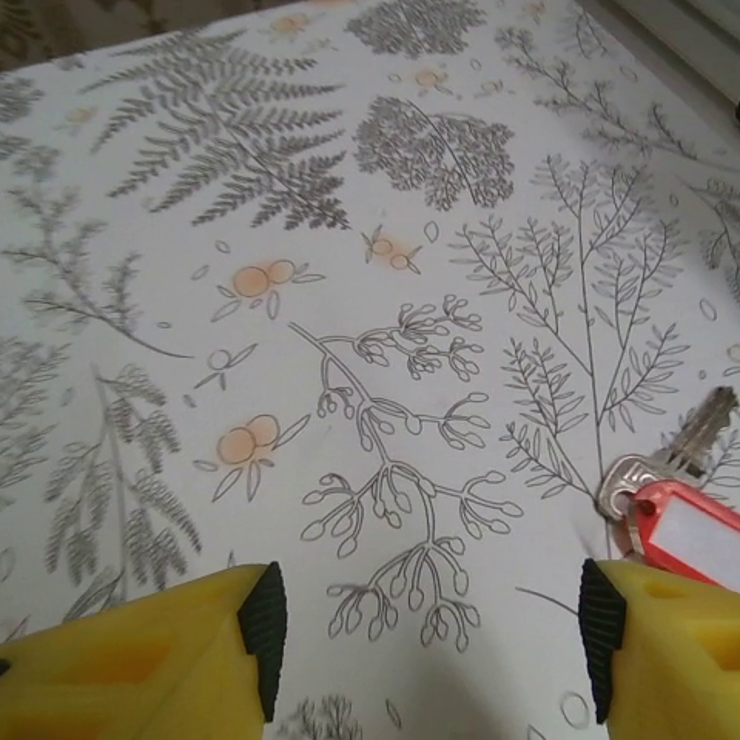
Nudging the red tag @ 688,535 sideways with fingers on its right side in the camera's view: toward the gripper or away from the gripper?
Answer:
toward the gripper
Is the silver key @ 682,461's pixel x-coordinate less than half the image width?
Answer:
no
